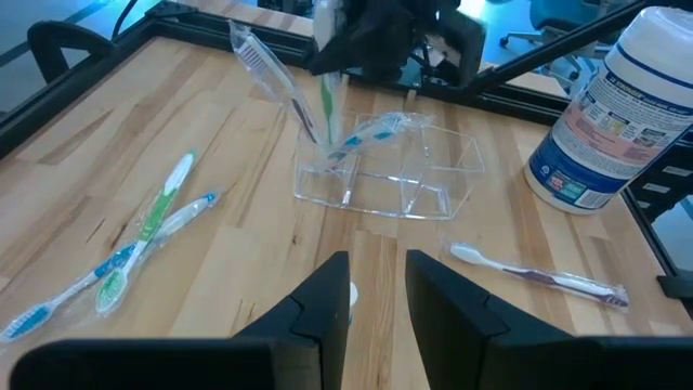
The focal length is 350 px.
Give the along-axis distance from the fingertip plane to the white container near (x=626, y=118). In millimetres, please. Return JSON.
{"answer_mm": 254}
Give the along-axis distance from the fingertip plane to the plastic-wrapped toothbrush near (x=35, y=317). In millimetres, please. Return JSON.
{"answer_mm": 104}
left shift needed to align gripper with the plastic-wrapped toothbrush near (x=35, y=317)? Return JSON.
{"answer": true}
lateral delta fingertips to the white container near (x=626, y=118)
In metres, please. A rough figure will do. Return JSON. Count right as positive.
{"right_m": 0.26}
